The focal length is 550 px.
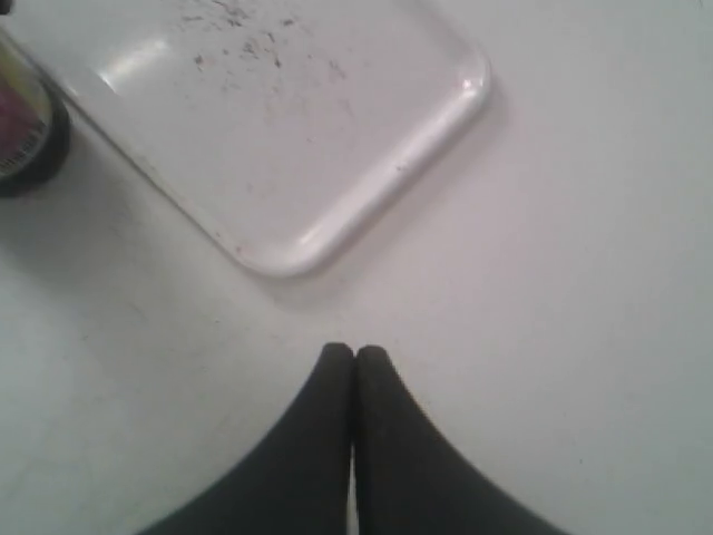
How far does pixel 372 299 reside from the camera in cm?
30.3

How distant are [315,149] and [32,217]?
0.489ft

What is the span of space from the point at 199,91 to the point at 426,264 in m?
0.16

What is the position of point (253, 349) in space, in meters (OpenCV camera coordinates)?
(-0.053, 0.055, 0.286)

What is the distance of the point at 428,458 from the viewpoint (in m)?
0.08

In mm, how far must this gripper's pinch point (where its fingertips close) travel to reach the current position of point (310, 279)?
180

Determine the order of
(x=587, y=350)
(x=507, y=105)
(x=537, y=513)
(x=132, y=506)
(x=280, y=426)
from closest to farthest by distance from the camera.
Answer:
(x=280, y=426) < (x=132, y=506) < (x=537, y=513) < (x=587, y=350) < (x=507, y=105)

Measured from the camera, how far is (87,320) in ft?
0.90

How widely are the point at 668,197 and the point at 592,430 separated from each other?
6.04 inches

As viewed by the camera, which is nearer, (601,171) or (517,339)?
(517,339)

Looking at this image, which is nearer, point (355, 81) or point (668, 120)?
point (355, 81)

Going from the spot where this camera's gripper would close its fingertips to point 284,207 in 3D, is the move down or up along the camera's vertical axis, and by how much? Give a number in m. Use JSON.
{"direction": "up", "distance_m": 0.052}

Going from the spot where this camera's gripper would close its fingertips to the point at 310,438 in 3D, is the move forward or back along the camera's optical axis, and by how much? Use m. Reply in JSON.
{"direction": "back", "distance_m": 0.040}

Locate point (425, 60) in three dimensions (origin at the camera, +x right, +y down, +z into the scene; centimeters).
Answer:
(4.2, -11.1, 33.4)

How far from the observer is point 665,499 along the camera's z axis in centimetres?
31.2

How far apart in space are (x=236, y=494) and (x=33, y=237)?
0.26m

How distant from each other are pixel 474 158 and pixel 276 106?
0.12 meters

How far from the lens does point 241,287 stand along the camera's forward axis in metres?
0.29

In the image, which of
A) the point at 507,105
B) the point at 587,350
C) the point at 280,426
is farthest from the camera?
the point at 507,105

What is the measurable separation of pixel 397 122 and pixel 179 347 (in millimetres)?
174

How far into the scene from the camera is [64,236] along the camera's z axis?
0.917 ft

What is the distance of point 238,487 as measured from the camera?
67 mm

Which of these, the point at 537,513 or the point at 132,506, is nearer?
the point at 132,506

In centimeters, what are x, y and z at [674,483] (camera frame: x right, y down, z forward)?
(18.2, 13.6, 31.5)

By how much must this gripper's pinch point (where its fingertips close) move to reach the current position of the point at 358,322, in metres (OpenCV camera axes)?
(0.002, 0.011, 0.179)

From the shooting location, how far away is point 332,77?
0.32 m

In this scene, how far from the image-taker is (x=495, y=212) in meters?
0.33
